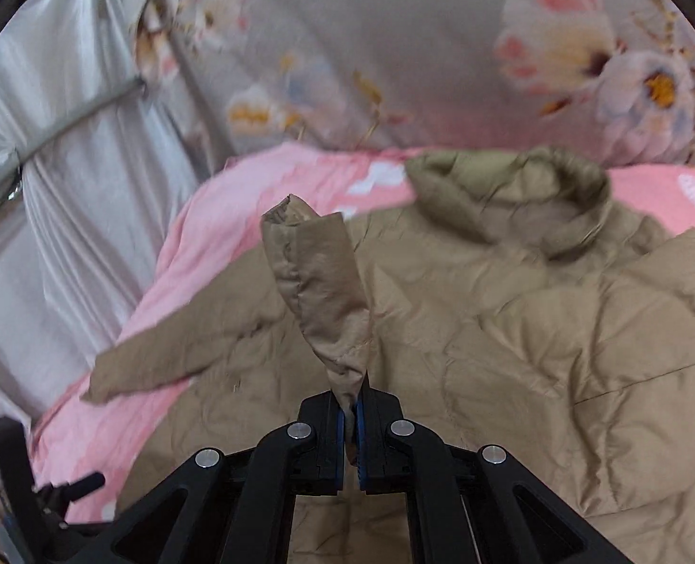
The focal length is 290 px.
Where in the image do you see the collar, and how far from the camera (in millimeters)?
(527, 189), 280 millimeters

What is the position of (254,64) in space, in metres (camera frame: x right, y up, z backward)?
(-0.174, 0.416, -0.427)

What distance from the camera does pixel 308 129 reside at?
0.55m

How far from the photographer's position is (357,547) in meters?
0.11

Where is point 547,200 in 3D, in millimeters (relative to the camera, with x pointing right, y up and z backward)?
(223, 95, -268)

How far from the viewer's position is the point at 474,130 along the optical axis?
39.7 centimetres

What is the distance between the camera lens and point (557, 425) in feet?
0.42

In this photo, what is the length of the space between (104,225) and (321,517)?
0.62 meters

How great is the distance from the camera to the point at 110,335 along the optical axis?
0.46 m

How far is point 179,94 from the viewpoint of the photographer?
1.471 ft

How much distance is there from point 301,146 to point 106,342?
23.17 inches

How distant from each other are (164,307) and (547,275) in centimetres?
55.4

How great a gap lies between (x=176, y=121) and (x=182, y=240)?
0.27 meters

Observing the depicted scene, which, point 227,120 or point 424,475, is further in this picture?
point 227,120

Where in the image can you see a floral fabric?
(441, 51)

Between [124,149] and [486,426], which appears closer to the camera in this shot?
[486,426]

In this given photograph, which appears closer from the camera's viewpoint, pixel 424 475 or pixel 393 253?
pixel 424 475

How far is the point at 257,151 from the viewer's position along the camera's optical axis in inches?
24.05

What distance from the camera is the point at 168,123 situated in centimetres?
49.6
